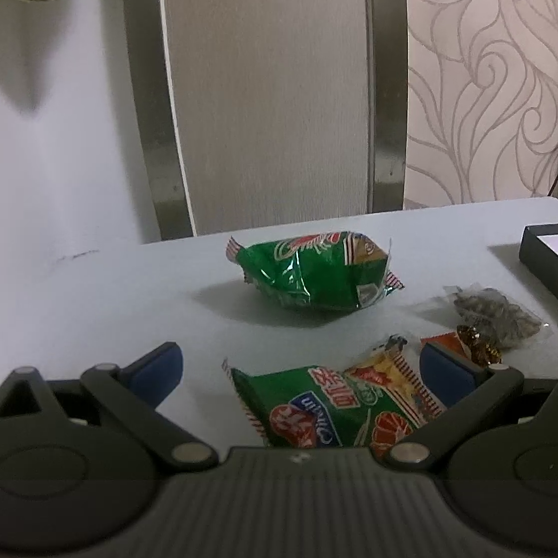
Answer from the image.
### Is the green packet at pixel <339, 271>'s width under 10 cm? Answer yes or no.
yes

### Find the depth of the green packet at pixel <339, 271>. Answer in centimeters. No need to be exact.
approx. 27 cm

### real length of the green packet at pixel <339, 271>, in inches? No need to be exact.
approx. 4 in

